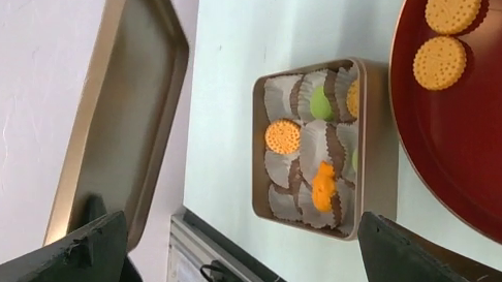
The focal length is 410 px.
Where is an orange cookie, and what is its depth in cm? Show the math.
Location: (453, 3)
Opposite edges: (427, 6), (480, 6)
Size in pixels = 480 − 427 = 53 px
Real size ≈ 4.6 cm
Distance = focal length × real size / size in pixels = 410 × 4.6 / 53 = 35.6 cm
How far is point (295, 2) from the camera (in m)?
0.541
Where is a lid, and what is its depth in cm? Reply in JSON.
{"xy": [125, 112], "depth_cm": 24.6}
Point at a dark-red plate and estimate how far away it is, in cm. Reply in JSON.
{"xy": [488, 139], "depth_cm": 33.5}
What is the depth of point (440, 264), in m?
0.091
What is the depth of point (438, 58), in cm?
35.9
